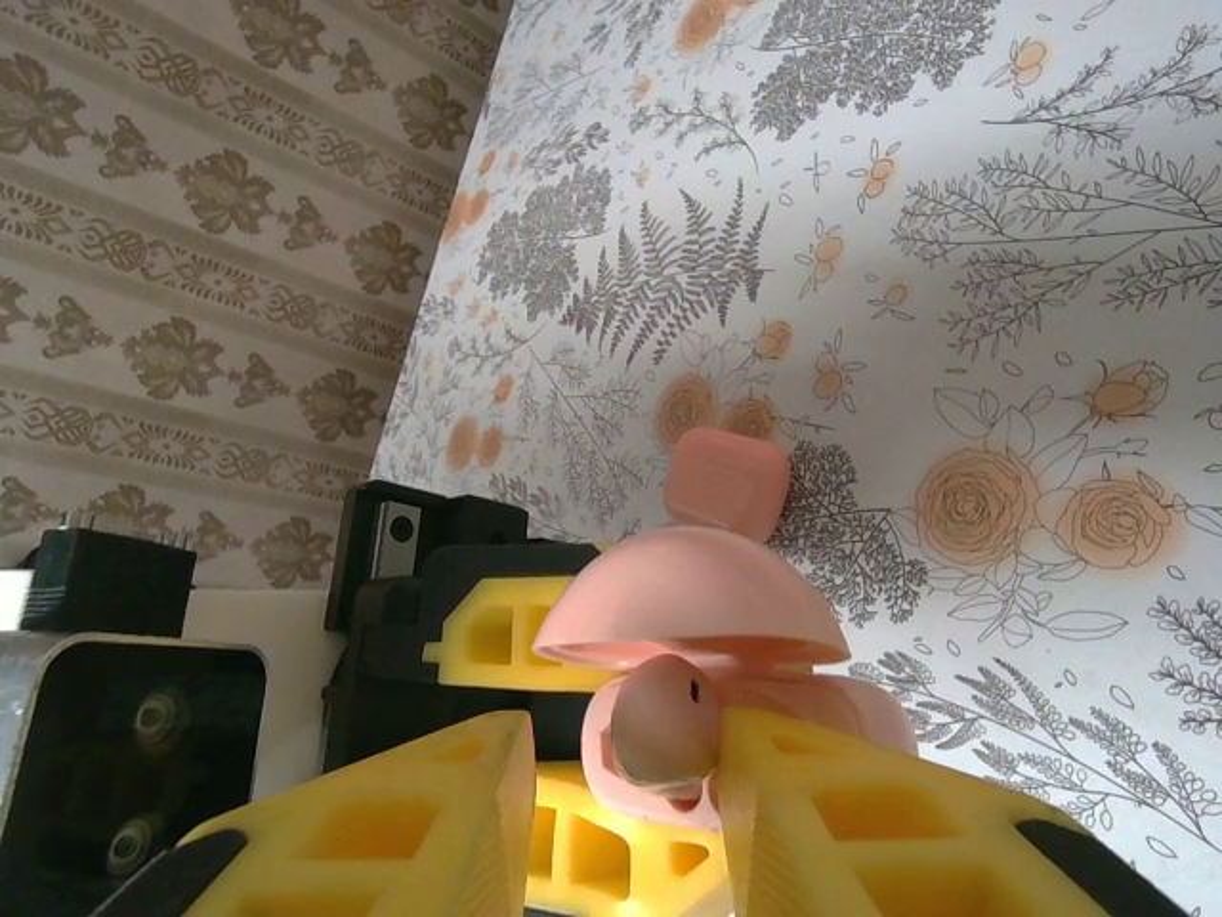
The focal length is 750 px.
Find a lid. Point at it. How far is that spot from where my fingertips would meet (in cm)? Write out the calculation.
Where the fingertips would meet: pixel (626, 742), depth ≈ 9.3 cm
Lid: pixel (707, 597), depth ≈ 9.0 cm
Forward = object depth − fingertip depth = 9.0 − 9.3 = -0.3 cm
Right of the fingertips ≈ 1.0 cm
Down from the fingertips ≈ -1.9 cm
Total distance = √(forward² + right² + down²) = √((-0.3)² + 1.0² + (-1.9)²) = 2.2 cm
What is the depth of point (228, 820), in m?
0.066
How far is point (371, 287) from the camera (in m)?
0.684
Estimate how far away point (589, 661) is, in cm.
11.7
